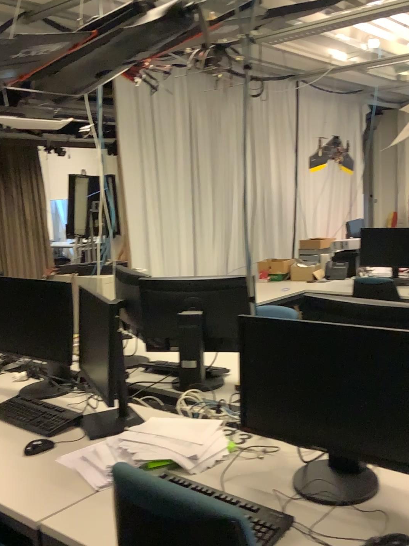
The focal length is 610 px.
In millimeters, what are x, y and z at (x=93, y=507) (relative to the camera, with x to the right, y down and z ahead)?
(-308, 649, 1694)

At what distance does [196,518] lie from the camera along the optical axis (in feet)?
3.46

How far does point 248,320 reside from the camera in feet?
6.00

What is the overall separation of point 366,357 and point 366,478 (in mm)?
395

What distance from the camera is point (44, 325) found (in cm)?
286

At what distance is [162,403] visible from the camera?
8.38 ft

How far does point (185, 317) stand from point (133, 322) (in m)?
0.29

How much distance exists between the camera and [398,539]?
1.43 m

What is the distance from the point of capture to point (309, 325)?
1.71 meters

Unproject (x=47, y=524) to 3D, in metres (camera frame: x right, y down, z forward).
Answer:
(-0.42, 0.67, 1.64)

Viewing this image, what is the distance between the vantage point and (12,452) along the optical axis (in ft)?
6.90

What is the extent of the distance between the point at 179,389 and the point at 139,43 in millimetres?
1442

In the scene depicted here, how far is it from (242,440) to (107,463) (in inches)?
18.1

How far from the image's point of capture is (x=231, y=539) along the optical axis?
103cm

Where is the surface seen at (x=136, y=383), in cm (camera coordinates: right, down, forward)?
(-31, 50, 277)

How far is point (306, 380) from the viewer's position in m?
1.71
